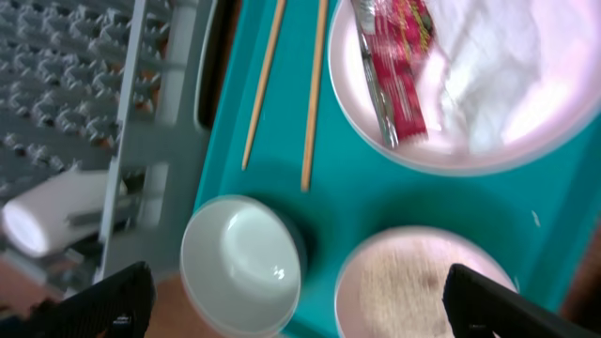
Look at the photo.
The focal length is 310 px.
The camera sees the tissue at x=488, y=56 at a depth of 21.3 cm.
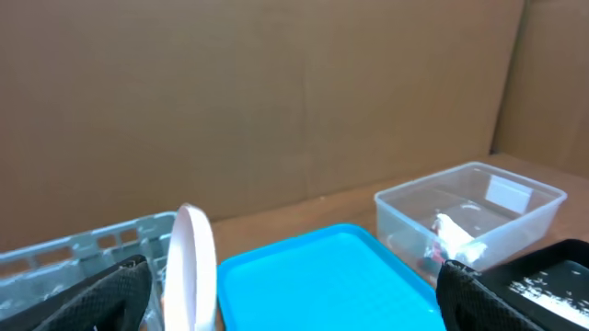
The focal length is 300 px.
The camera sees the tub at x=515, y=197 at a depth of 61.8 cm.
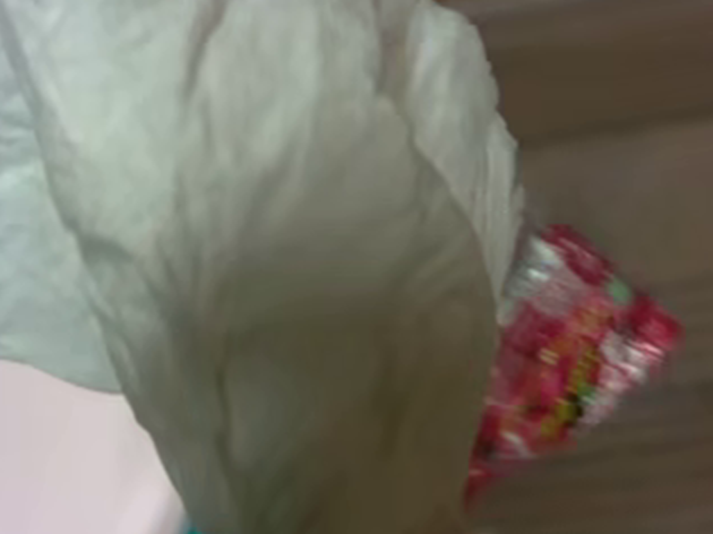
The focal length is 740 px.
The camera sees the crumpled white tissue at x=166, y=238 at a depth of 9.5 cm.
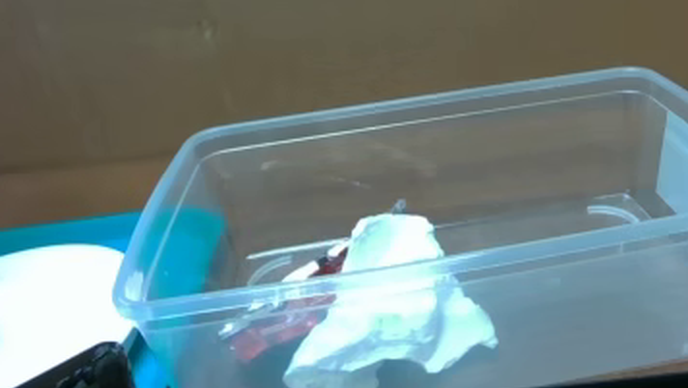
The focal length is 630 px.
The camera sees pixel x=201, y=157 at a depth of 41.6 cm.
